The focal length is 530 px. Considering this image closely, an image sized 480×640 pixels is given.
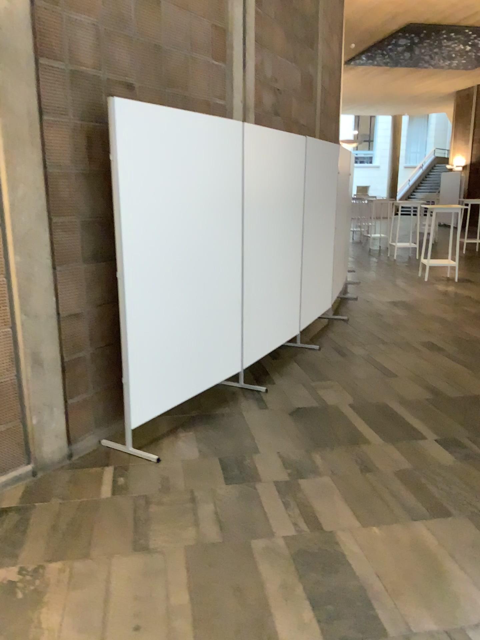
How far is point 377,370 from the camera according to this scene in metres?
4.47

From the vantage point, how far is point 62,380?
2916 millimetres

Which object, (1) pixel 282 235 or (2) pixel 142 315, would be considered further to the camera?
(1) pixel 282 235

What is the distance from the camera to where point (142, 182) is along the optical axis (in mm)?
2900

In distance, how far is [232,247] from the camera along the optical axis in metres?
3.78

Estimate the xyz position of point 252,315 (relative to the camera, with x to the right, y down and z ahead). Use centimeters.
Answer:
(9, -2, 417)

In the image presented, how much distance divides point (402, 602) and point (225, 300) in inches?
89.8

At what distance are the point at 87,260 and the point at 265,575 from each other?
1.87 metres

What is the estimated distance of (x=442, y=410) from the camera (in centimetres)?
369

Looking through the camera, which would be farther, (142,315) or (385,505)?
(142,315)

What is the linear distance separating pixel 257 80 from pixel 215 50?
70 centimetres

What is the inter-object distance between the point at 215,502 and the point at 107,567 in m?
0.61

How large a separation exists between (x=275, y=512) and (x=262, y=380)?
5.74ft

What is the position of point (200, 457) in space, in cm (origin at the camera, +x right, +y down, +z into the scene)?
(-23, 79, 304)

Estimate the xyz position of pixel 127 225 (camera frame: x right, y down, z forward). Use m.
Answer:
(-0.61, -0.50, 2.86)

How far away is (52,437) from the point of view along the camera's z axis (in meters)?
2.90

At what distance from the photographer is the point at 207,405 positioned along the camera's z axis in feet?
12.4

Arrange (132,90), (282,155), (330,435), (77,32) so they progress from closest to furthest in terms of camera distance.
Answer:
(77,32), (132,90), (330,435), (282,155)

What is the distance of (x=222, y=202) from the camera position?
3.61 meters

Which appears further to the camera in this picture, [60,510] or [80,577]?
[60,510]

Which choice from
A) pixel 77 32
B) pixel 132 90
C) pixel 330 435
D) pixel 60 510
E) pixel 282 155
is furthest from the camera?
pixel 282 155

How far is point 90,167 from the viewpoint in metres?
2.93

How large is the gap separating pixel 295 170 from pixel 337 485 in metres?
2.91
